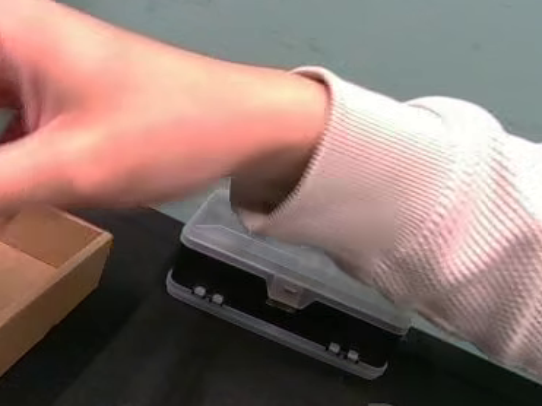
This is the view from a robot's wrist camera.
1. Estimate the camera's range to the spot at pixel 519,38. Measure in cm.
61.8
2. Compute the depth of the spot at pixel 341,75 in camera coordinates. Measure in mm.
670
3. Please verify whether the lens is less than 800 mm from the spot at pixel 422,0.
Yes
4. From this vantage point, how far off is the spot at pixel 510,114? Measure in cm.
64.2
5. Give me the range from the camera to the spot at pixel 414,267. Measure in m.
0.192
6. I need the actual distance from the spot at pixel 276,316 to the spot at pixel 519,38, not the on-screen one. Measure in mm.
422
